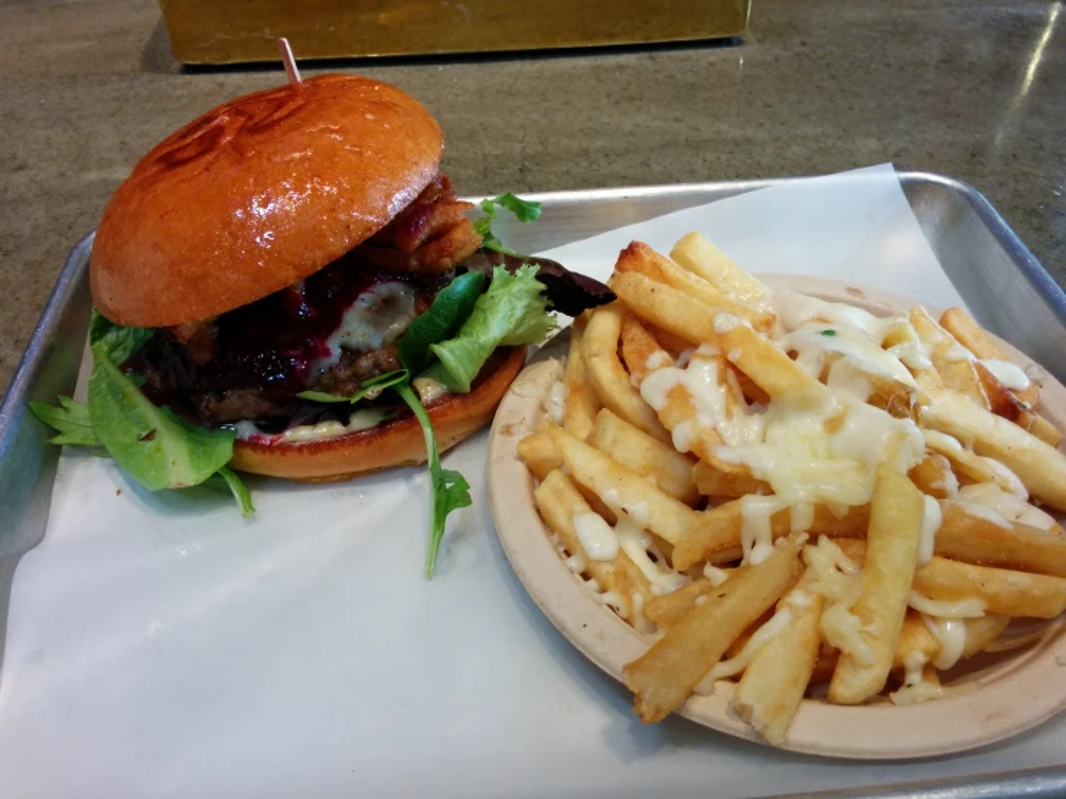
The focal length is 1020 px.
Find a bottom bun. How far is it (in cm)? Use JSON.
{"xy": [385, 436], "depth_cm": 32.7}
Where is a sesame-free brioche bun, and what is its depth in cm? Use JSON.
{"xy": [260, 196], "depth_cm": 29.2}
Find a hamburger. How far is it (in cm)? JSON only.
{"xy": [302, 296], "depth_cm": 31.9}
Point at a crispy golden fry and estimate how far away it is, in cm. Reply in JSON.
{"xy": [882, 587], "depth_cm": 23.9}
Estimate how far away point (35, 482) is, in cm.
33.2
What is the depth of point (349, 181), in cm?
29.9
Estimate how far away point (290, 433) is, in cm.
32.5
